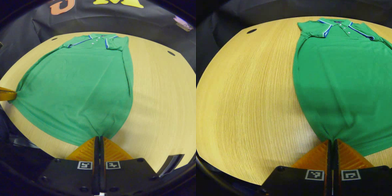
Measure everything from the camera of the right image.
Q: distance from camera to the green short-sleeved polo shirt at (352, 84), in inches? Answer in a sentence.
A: The green short-sleeved polo shirt at (352, 84) has a depth from the camera of 6.7 inches.
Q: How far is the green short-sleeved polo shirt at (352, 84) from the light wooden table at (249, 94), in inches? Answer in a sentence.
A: The Euclidean distance from the green short-sleeved polo shirt at (352, 84) to the light wooden table at (249, 94) measures 8.1 inches.
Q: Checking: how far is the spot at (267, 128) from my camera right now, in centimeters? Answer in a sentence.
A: From the viewpoint of this photo, the spot at (267, 128) is 16.6 centimeters away.
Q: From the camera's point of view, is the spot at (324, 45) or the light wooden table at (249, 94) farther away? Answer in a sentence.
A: Between the light wooden table at (249, 94) and the spot at (324, 45), the object deeper in the scene is the spot at (324, 45).
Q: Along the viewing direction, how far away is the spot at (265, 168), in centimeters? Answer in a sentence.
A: Along the camera's viewing axis, the spot at (265, 168) is 13.4 centimeters out.
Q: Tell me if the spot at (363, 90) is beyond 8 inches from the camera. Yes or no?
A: no
